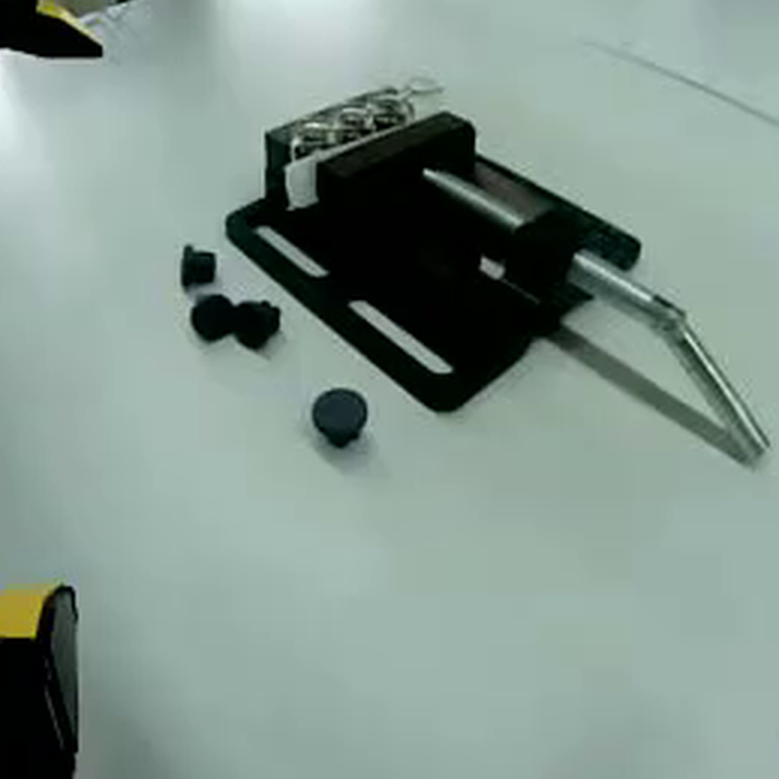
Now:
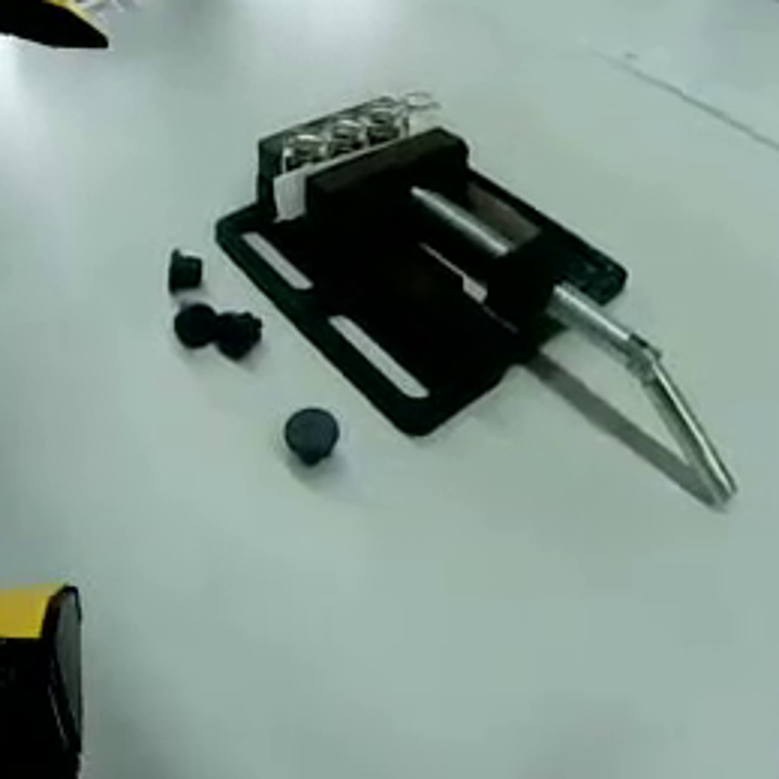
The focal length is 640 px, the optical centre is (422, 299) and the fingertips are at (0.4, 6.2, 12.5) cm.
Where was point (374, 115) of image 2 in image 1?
[380, 102]
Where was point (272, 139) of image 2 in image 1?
[280, 130]
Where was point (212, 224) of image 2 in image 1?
[222, 220]
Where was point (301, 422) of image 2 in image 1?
[328, 404]
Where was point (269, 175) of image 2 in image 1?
[278, 166]
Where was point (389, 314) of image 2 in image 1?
[407, 295]
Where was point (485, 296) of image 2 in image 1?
[503, 272]
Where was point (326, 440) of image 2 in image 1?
[354, 421]
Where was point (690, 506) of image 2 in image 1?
[723, 467]
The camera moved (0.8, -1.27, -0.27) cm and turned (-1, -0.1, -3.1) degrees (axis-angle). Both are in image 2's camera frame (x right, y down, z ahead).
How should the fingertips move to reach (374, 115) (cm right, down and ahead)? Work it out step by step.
Same point in image 1: (380, 102)
Lens distortion: too large to triangulate
Estimated depth ≈ 29.3 cm
Right of the camera ≈ -2.3 cm
Down from the camera ≈ -8.7 cm
Offset = (right, down, depth) - fingertips = (-2.3, -8.7, 29.3) - (0.4, 6.2, 12.5) = (-2.7, -14.9, 16.8) cm
If I closed now, would that point be between the fingertips? no
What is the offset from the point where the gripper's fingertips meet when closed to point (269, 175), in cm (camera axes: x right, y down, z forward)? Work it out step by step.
Same point in image 1: (278, 166)
Lens distortion: small
Without the rotation = (278, 166) rotated by (1, 0.1, 3.1) degrees = (286, 147)
Parallax in y = 147 - 175 = -28 px
Pixels from centre = 147 - 299 = -152 px
Depth = (focal length * move down - pixels from centre * move ahead) / parallax = (640 * (-1.27) - (-152) * (-0.27)) / (-28) = (-812.8 - 41.04) / (-28) = -853.84 / (-28) = 30.5 cm
Right of the camera ≈ -7.6 cm
Down from the camera ≈ -6.1 cm
Offset = (right, down, depth) - fingertips = (-7.6, -6.1, 30.5) - (0.4, 6.2, 12.5) = (-8.0, -12.3, 18.0) cm
If I closed now, would that point be between the fingertips? no
